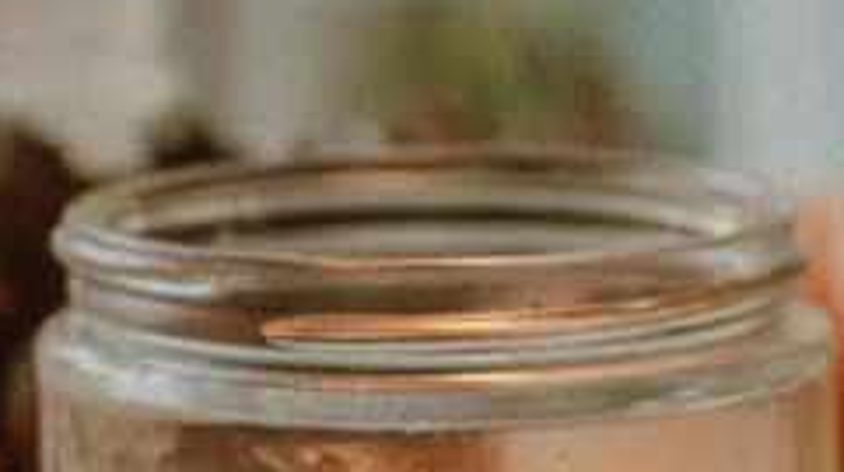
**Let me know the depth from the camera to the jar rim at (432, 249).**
Roughly 50.8 cm

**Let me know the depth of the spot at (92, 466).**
Roughly 47.2 cm

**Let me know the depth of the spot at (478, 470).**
Roughly 45.8 cm

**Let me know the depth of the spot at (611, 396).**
Roughly 46.2 cm

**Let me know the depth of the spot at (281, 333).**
Roughly 45.5 cm

